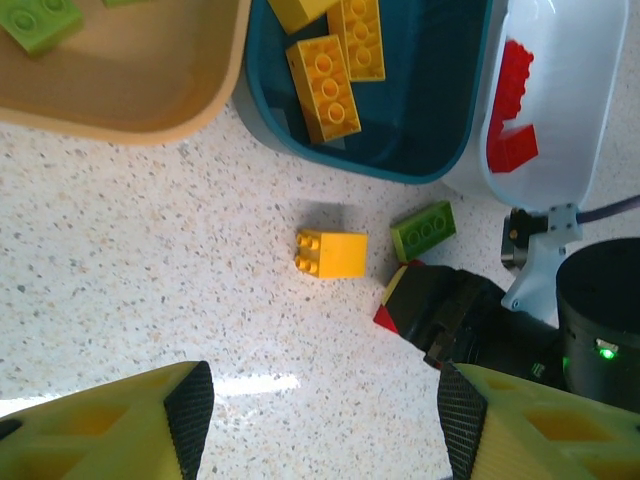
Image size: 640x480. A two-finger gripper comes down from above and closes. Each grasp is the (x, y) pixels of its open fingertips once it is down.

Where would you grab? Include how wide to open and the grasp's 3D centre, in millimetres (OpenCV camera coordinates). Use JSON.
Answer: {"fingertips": [[320, 286], [326, 215]], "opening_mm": 53, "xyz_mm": [3, 9, 290]}

